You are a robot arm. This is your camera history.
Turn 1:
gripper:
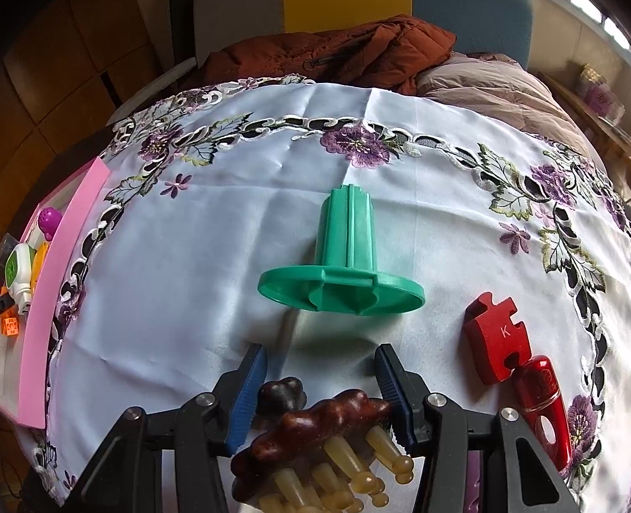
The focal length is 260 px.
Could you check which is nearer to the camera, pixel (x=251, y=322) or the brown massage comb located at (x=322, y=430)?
the brown massage comb located at (x=322, y=430)
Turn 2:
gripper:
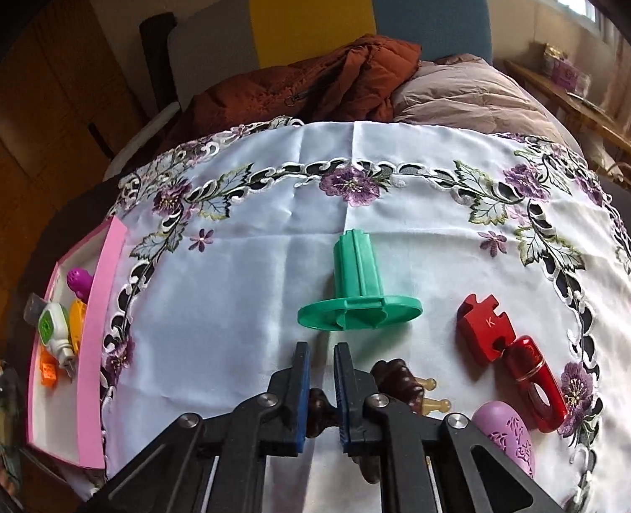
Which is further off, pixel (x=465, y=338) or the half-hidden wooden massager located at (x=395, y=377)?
pixel (x=465, y=338)
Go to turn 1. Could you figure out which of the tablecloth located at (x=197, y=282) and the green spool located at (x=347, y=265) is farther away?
the tablecloth
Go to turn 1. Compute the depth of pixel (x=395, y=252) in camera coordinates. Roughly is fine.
14 cm
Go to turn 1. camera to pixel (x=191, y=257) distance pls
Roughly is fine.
15 cm
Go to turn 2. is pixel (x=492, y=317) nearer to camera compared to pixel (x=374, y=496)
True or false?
false
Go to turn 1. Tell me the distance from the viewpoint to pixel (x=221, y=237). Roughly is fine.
16 cm
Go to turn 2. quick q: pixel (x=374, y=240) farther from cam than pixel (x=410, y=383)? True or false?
true
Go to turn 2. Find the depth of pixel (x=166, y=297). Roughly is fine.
20 cm
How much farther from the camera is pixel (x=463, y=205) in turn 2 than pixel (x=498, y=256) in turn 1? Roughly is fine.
7 cm
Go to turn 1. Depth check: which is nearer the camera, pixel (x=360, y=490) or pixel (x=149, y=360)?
pixel (x=360, y=490)
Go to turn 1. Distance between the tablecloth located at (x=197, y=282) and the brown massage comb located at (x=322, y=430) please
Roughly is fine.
11 cm
